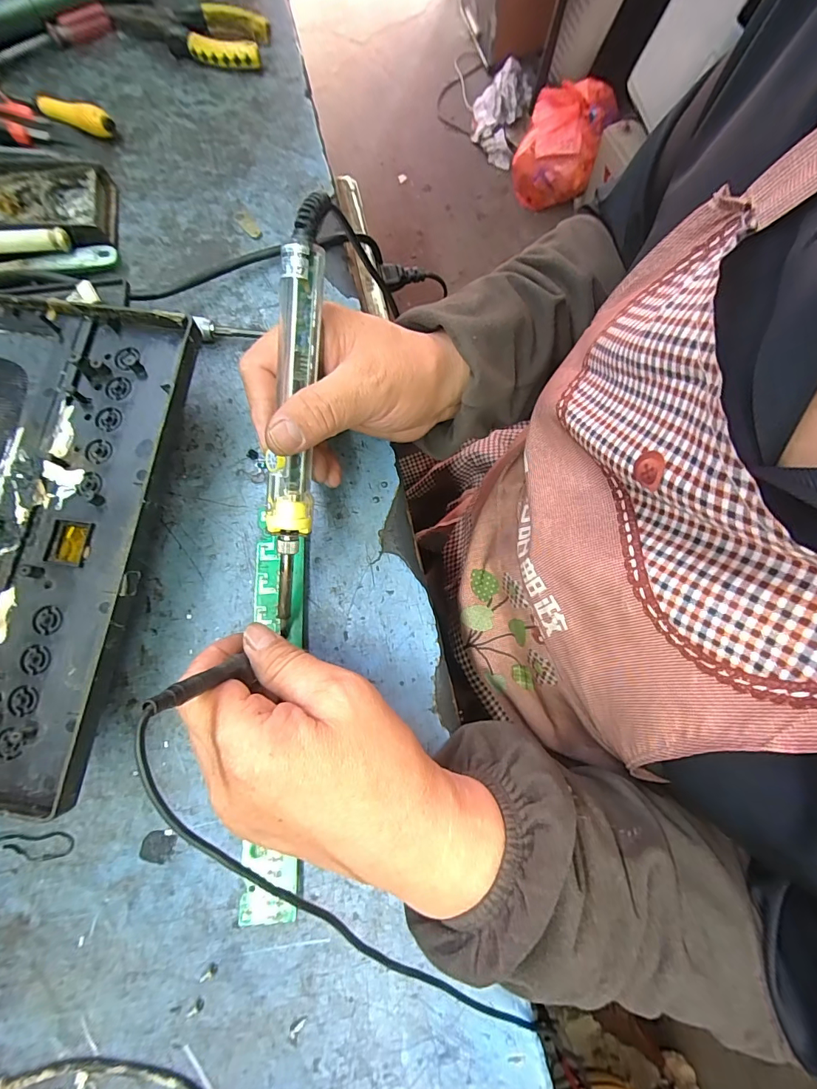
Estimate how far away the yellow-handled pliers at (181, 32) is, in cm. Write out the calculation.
Edge pixels: (107, 6), (260, 47)
Actual size parallel to the image plane ~ 14.5 cm
Size in the image = sqrt((260 - 107)**2 + (47 - 6)**2) = 158 px
Focal length ~ 440 px
Depth = focal length * actual size / size in the image = 440 * 14.5 / 158 = 40.4 cm
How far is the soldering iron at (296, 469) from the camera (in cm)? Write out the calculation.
Edge pixels: (307, 196), (280, 634)
Actual size parallel to the image plane ~ 23.7 cm
Size in the image = sqrt((307 - 280)**2 + (634 - 196)**2) = 439 px
Depth = focal length * actual size / size in the image = 440 * 23.7 / 439 = 23.8 cm
